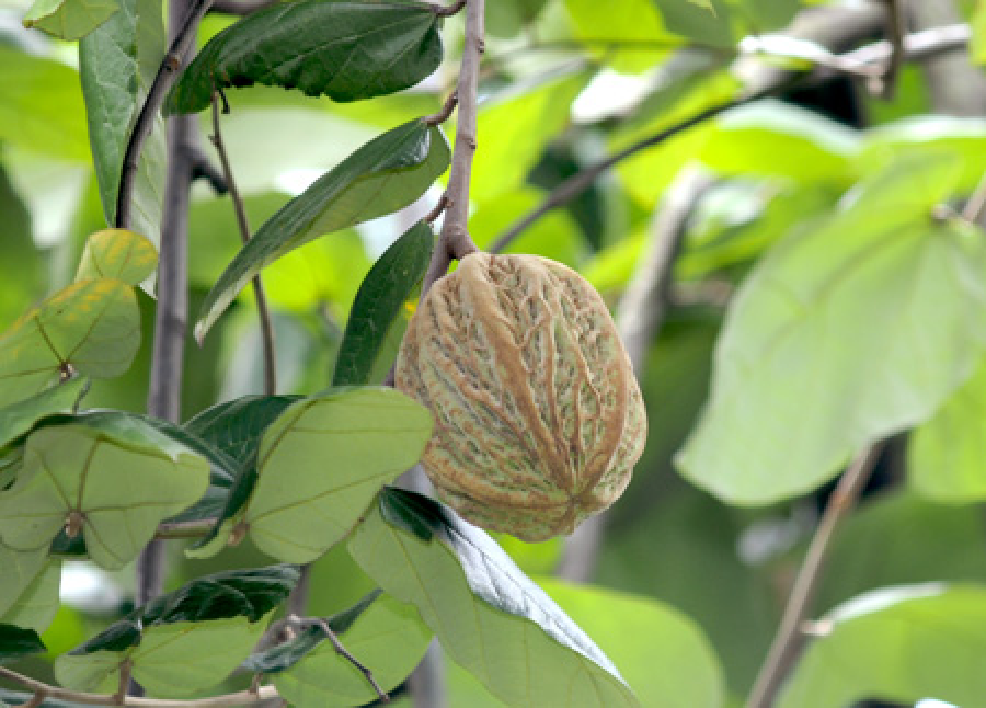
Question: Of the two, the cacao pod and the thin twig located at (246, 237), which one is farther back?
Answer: The thin twig

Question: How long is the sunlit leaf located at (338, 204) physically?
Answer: Roughly 14.9cm

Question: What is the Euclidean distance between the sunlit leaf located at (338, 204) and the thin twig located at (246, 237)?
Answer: Roughly 19.9cm

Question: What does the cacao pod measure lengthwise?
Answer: Roughly 13.7cm

